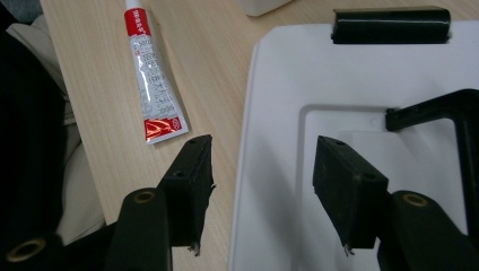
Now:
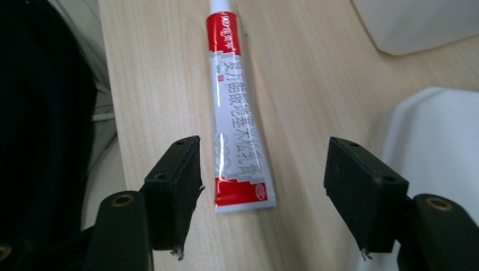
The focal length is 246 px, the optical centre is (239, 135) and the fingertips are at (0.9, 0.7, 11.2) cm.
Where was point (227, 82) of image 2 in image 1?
[142, 54]
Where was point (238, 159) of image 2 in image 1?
[157, 104]
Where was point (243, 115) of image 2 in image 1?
[156, 74]
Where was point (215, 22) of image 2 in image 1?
[129, 15]
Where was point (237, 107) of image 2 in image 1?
[151, 69]
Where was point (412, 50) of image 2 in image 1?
[266, 10]
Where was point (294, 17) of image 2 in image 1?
[190, 5]
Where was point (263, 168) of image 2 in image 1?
[175, 106]
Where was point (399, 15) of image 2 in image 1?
out of view
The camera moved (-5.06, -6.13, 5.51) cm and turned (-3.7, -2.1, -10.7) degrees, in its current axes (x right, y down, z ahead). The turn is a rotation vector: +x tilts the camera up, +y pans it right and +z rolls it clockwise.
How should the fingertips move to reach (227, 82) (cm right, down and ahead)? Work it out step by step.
Match in image 1: (142, 54)
Lens distortion: small
Without the rotation = (142, 54) rotated by (3.7, 2.1, 10.7) degrees = (168, 21)
Parallax in y = 21 - 82 = -61 px
Pixels from centre = 21 - 135 = -114 px
Depth = (focal length × move down - pixels from centre × move ahead) / parallax = (246 × (-6.13) - (-114) × 5.51) / (-61) = (-1507.98 - (-628.14)) / (-61) = -879.84 / (-61) = 14.4 cm
Right of the camera = (x - centre x) × depth / focal length = (227 - 239) × 14.4 / 246 = -0.7 cm
Down from the camera = (y - centre y) × depth / focal length = (82 - 135) × 14.4 / 246 = -3.1 cm
Offset = (right, down, depth) - fingertips = (-0.7, -3.1, 14.4) - (0.9, 0.7, 11.2) = (-1.6, -3.8, 3.2) cm
Between the fingers? no
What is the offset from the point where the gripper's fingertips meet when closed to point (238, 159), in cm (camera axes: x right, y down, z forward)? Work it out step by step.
Match in image 1: (157, 104)
Lens distortion: small
Without the rotation = (157, 104) rotated by (3.7, 2.1, 10.7) degrees = (175, 74)
Parallax in y = 74 - 159 = -85 px
Pixels from centre = 74 - 135 = -61 px
Depth = (focal length × move down - pixels from centre × move ahead) / parallax = (246 × (-6.13) - (-61) × 5.51) / (-85) = (-1507.98 - (-336.11)) / (-85) = -1171.87 / (-85) = 13.8 cm
Right of the camera = (x - centre x) × depth / focal length = (238 - 239) × 13.8 / 246 = -0.1 cm
Down from the camera = (y - centre y) × depth / focal length = (159 - 135) × 13.8 / 246 = 1.3 cm
Offset = (right, down, depth) - fingertips = (-0.1, 1.3, 13.8) - (0.9, 0.7, 11.2) = (-1.0, 0.6, 2.6) cm
Between the fingers? no
